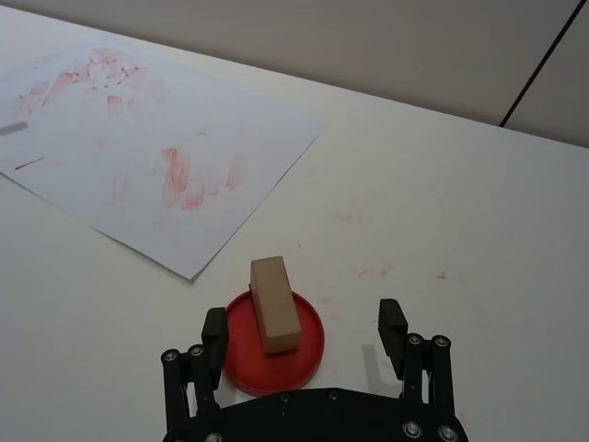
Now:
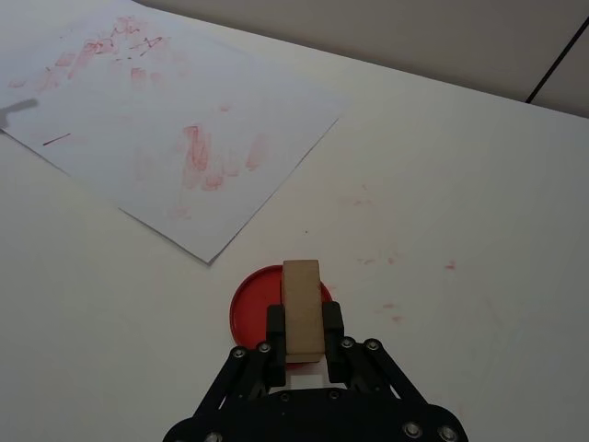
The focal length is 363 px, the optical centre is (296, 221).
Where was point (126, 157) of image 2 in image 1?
[102, 179]
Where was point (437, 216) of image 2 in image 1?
[422, 227]
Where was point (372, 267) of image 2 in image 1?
[362, 279]
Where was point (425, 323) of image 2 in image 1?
[421, 333]
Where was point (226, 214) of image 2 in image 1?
[209, 232]
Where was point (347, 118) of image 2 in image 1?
[326, 137]
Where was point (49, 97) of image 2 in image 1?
[21, 123]
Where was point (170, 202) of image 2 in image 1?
[149, 222]
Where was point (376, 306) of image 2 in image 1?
[370, 318]
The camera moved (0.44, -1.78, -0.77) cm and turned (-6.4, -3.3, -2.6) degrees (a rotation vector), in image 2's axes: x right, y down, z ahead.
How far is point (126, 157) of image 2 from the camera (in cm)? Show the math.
In image 1: (102, 179)
Lens distortion: small
With the camera's turn undone = (102, 179) rotated by (6.4, 3.3, 2.6) degrees = (127, 131)
Parallax in y = 131 − 157 = -26 px
Pixels from centre = 131 − 221 = -90 px
Depth = (focal length × move down − pixels from centre × move ahead) ÷ parallax = (363 × (-1.78) − (-90) × (-0.77)) ÷ (-26) = (-646.14 − 69.3) ÷ (-26) = -715.44 ÷ (-26) = 27.5 cm
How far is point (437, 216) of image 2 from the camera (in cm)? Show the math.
In image 1: (422, 227)
Lens distortion: small
With the camera's turn undone = (422, 227) rotated by (6.4, 3.3, 2.6) degrees = (447, 192)
Parallax in y = 192 − 216 = -24 px
Pixels from centre = 192 − 221 = -29 px
Depth = (focal length × move down − pixels from centre × move ahead) ÷ parallax = (363 × (-1.78) − (-29) × (-0.77)) ÷ (-24) = (-646.14 − 22.33) ÷ (-24) = -668.47 ÷ (-24) = 27.9 cm
